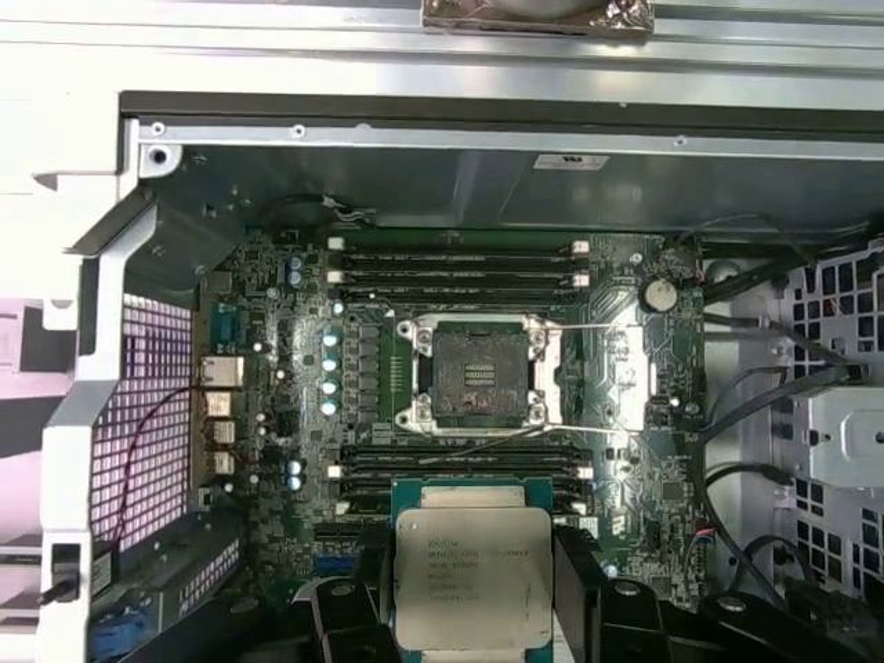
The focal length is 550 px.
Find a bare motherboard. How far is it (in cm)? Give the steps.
Pixel: (401, 352)
Opposite edges: (207, 415), (700, 415)
Size in pixels = 700 - 207 = 493 px
Actual size ≈ 30.0 cm
Distance from the camera = focal length × actual size / size in pixels = 550 × 30.0 / 493 = 33.5 cm
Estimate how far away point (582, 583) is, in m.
0.121
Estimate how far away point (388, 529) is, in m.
0.151
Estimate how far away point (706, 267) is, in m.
0.371
